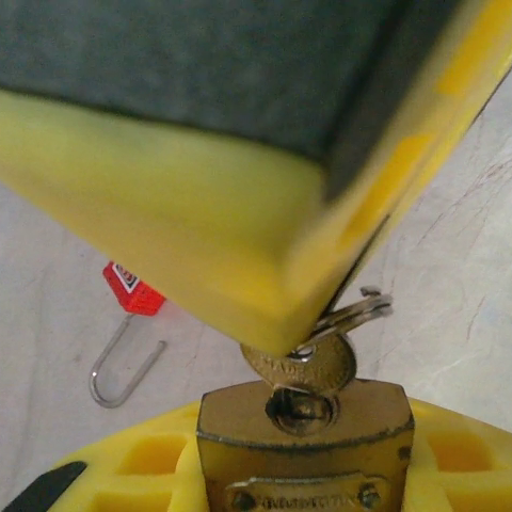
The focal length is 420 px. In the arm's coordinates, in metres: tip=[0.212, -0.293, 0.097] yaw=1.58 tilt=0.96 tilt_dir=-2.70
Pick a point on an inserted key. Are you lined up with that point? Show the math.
Inserted key: at (300, 366)
Spot straight below the gripper: (413, 419)
Error right in the image ≈ 0.019 m, ignoring height (the point only appears left of the landing spot because of the viewpoint)
Error up in the image ≈ 0.006 m
Image right, in the arm's axes = (cos(yaw), sin(yaw)) = (cos(1.58), sin(1.58)) = (-0.009, 1.000)
Image up, in the arm's axes = (-sin(yaw), cos(yaw)) = (-1.000, -0.009)
Move = error right × image right + error up × image up = 0.019 × (-0.009, 1.000) + 0.006 × (-1.000, -0.009) = (-0.006, 0.019) m
New position = tip + move = (0.212, -0.293) + (-0.006, 0.019) = (0.206, -0.274) m
Distance to move = √((-0.006)² + 0.019²) = 0.01992 m
Lined up (within 0.02 m)? 0.01992 < 0.02, so yes
